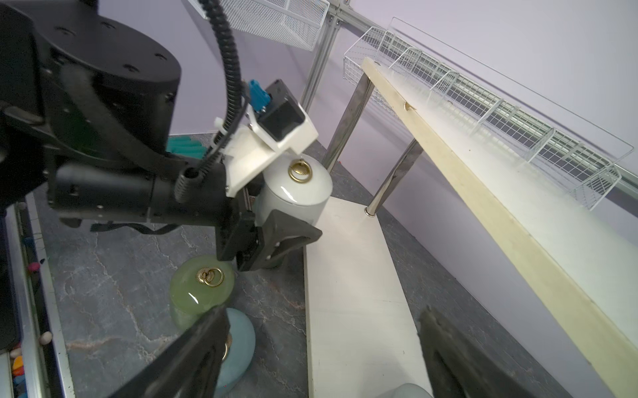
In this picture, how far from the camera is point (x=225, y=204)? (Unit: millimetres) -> That's 182 millimetres.
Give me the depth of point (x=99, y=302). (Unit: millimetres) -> The camera is 296 millimetres from point (x=99, y=302).
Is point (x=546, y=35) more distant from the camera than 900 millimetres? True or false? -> false
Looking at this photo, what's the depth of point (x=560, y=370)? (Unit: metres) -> 0.520 metres.
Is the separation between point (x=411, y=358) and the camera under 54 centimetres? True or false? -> true
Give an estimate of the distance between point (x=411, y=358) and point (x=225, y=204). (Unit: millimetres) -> Looks like 366 millimetres.
